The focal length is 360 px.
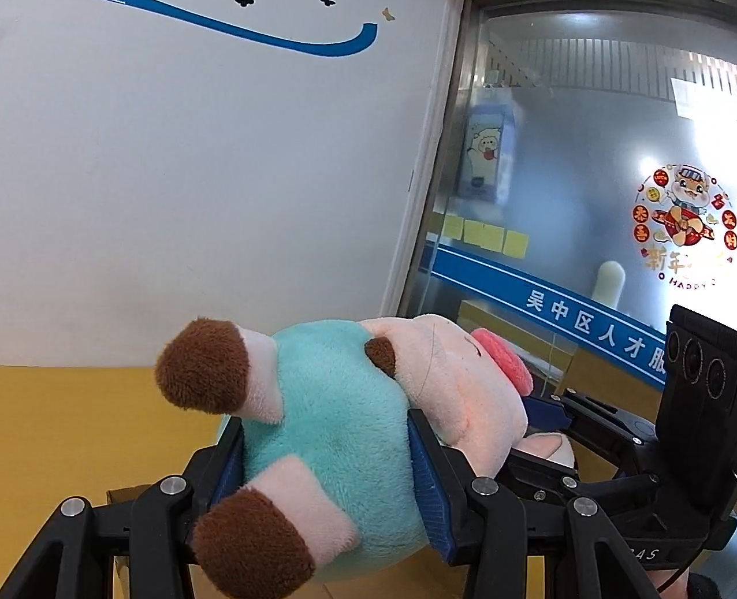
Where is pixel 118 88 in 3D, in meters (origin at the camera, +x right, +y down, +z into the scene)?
(-0.529, -0.490, 0.538)

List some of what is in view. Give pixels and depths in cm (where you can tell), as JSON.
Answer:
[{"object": "yellow table", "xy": [44, 423], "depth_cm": 44.3}, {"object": "glass partition", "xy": [564, 186]}, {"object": "plush pig", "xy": [332, 434], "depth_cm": 8.6}]

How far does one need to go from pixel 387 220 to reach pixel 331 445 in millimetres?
1066

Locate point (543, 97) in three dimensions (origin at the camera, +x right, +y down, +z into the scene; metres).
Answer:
(0.558, -0.627, 0.873)

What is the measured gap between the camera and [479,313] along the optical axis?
3.543 ft

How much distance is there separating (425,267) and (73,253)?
107.3cm

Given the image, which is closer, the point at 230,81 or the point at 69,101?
the point at 69,101

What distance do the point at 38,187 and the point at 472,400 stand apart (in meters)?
0.885

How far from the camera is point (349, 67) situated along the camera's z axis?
0.858 metres

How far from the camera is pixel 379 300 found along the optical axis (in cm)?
120.0

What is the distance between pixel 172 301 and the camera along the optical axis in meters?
0.789

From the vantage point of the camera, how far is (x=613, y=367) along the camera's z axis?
72.6cm

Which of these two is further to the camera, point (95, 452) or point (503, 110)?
point (503, 110)

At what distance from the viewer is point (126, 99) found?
560 mm

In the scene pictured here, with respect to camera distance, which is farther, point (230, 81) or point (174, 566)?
point (230, 81)

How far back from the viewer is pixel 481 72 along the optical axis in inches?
40.95

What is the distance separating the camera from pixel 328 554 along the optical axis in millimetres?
68

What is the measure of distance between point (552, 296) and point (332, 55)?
34.86 inches
